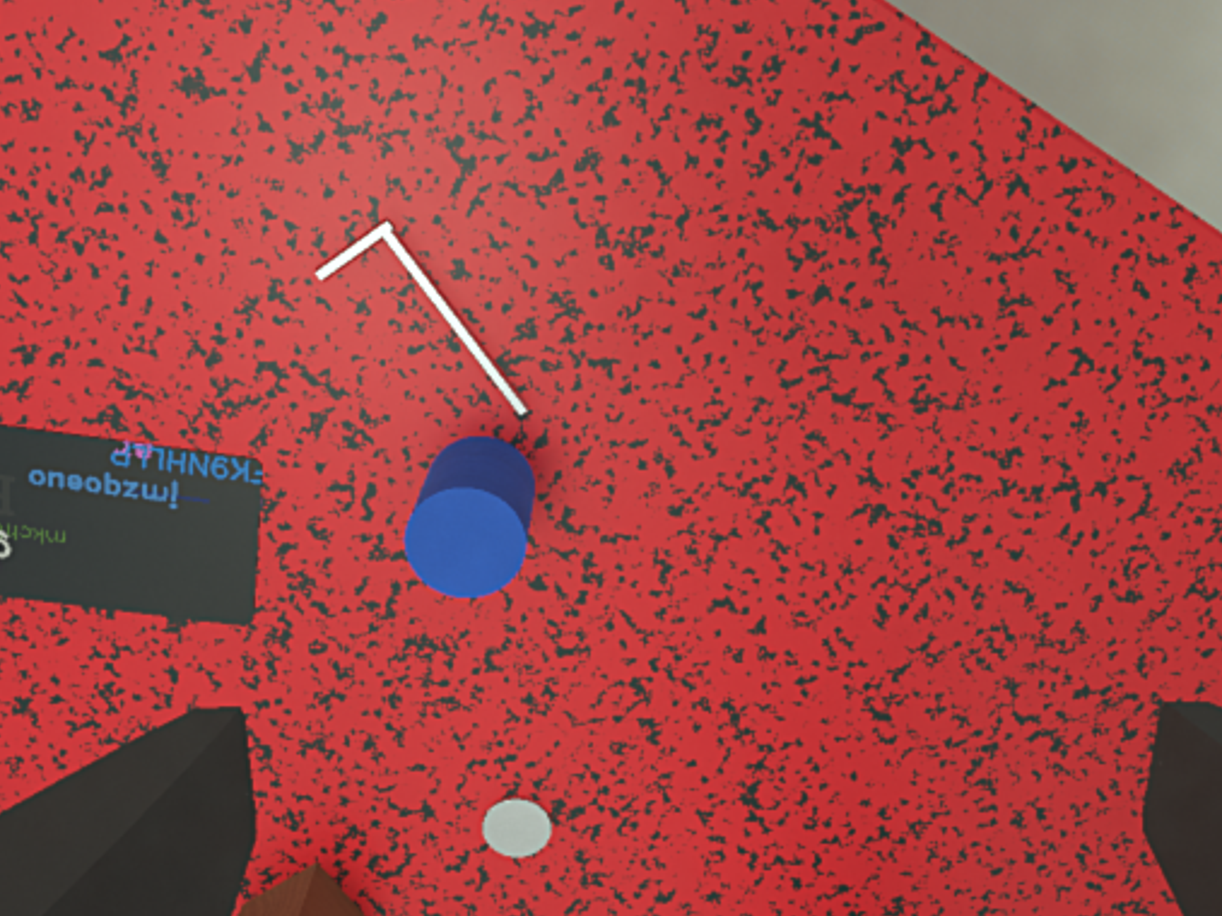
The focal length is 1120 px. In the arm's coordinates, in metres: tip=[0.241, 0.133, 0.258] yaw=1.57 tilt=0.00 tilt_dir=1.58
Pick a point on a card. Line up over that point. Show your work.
Card: pixel (104, 521)
Going straight down, the gripper lands at: (648, 322)
Gap right in the picture ≈ -0.156 m
Gap up in the picture ≈ -0.058 m
Picture right, in the arm's axes = (cos(yaw), sin(yaw)) = (cos(1.57), sin(1.57)) = (0.001, 1.000)
Picture up, in the arm's axes = (-sin(yaw), cos(yaw)) = (-1.000, 0.001)
Move = gap right × picture right + gap up × picture up = -0.156 × (0.001, 1.000) + (-0.058) × (-1.000, 0.001) = (0.058, -0.156) m
Target = tip + move = (0.241, 0.133) + (0.058, -0.156) = (0.299, -0.023) m
Length of the move = √(0.058² + (-0.156)²) = 0.166 m
Lined up already (within 0.02 m)? 0.166 ≥ 0.02, so no
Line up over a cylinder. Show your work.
Cylinder: pixel (471, 519)
Going straight down, the gripper lands at: (648, 322)
Gap right in the picture ≈ -0.046 m
Gap up in the picture ≈ -0.041 m
Picture right, in the arm's axes = (cos(yaw), sin(yaw)) = (cos(1.57), sin(1.57)) = (0.001, 1.000)
Picture up, in the arm's axes = (-sin(yaw), cos(yaw)) = (-1.000, 0.001)
Move = gap right × picture right + gap up × picture up = -0.046 × (0.001, 1.000) + (-0.041) × (-1.000, 0.001) = (0.041, -0.046) m
Target = tip + move = (0.241, 0.133) + (0.041, -0.046) = (0.282, 0.087) m
Length of the move = √(0.041² + (-0.046)²) = 0.062 m
Lined up already (within 0.02 m)? 0.062 ≥ 0.02, so no
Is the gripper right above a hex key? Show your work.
Hex key: pixel (435, 297)
Going straight down, the gripper lands at: (648, 322)
Gap right in the picture ≈ -0.057 m
Gap up in the picture ≈ 0.008 m
Picture right, in the arm's axes = (cos(yaw), sin(yaw)) = (cos(1.57), sin(1.57)) = (0.001, 1.000)
Picture up, in the arm's axes = (-sin(yaw), cos(yaw)) = (-1.000, 0.001)
Move = gap right × picture right + gap up × picture up = -0.057 × (0.001, 1.000) + 0.008 × (-1.000, 0.001) = (-0.008, -0.057) m
Target = tip + move = (0.241, 0.133) + (-0.008, -0.057) = (0.233, 0.076) m
Length of the move = √((-0.008)² + (-0.057)²) = 0.058 m
Lined up (within 0.02 m)? 0.058 ≥ 0.02, so no
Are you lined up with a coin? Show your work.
Coin: pixel (517, 825)
Going straight down, the gripper lands at: (648, 322)
Gap right in the picture ≈ -0.041 m
Gap up in the picture ≈ -0.163 m
Picture right, in the arm's axes = (cos(yaw), sin(yaw)) = (cos(1.57), sin(1.57)) = (0.001, 1.000)
Picture up, in the arm's axes = (-sin(yaw), cos(yaw)) = (-1.000, 0.001)
Move = gap right × picture right + gap up × picture up = -0.041 × (0.001, 1.000) + (-0.163) × (-1.000, 0.001) = (0.163, -0.041) m
Target = tip + move = (0.241, 0.133) + (0.163, -0.041) = (0.404, 0.092) m
Length of the move = √(0.163² + (-0.041)²) = 0.168 m
Lined up (within 0.02 m)? 0.168 ≥ 0.02, so no
